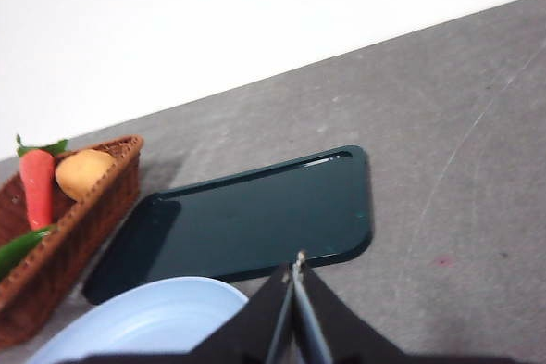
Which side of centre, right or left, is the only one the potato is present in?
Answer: left
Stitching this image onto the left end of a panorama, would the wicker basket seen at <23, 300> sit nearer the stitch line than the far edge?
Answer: no
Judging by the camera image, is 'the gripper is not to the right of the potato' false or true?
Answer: false
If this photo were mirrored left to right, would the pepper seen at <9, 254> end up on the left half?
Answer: no
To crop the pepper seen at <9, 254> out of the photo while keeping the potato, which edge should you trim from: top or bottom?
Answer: bottom
